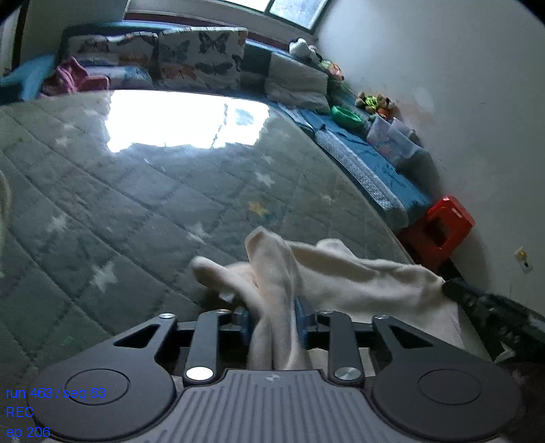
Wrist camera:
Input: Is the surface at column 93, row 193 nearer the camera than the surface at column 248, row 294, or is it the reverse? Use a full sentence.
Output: Weighing the surface at column 93, row 193 against the surface at column 248, row 294 for camera distance, the nearer is the surface at column 248, row 294.
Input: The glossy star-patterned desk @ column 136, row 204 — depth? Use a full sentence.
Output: The estimated depth of the glossy star-patterned desk @ column 136, row 204 from the camera is 21 centimeters.
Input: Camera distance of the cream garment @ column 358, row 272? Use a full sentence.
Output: The photo places the cream garment @ column 358, row 272 at a depth of 22 centimeters.
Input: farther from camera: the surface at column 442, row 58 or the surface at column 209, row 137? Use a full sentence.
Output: Of the surface at column 442, row 58 and the surface at column 209, row 137, the one sitting further away is the surface at column 442, row 58.
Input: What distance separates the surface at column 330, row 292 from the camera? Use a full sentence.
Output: Measured from the camera, the surface at column 330, row 292 is 20 centimeters away.
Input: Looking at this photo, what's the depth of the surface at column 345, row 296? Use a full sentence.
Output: The surface at column 345, row 296 sits 20 centimeters from the camera.
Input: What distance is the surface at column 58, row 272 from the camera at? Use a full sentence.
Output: The surface at column 58, row 272 sits 13 centimeters from the camera.
